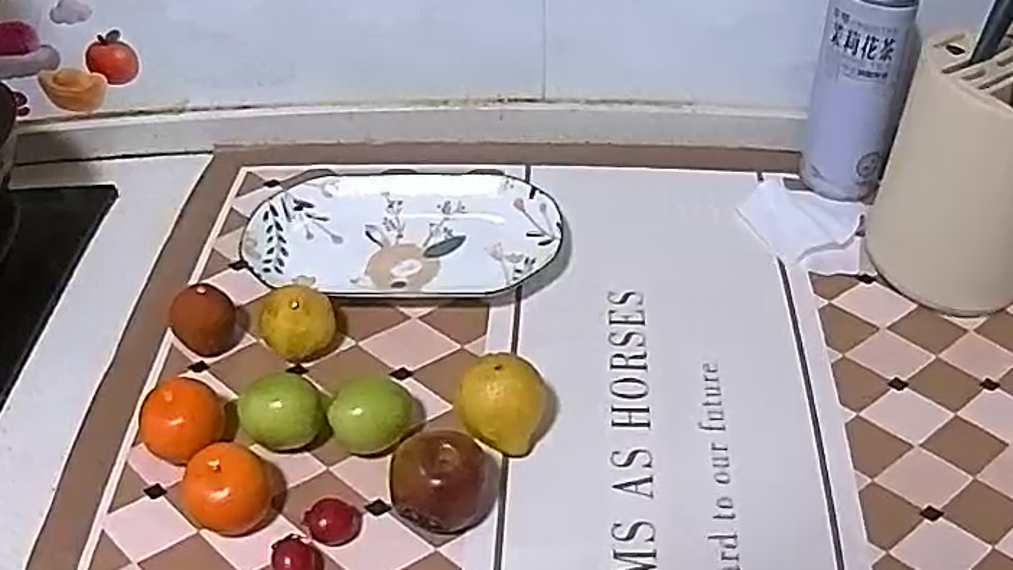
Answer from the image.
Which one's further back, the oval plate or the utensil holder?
the oval plate

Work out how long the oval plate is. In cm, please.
approx. 28.1 cm

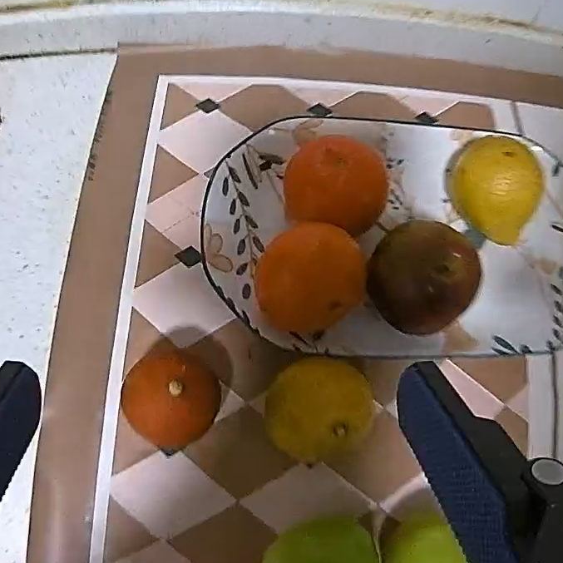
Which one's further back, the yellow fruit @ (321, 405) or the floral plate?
the floral plate

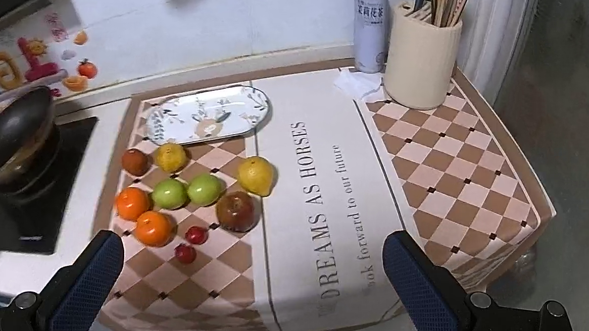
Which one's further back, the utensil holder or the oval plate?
the oval plate

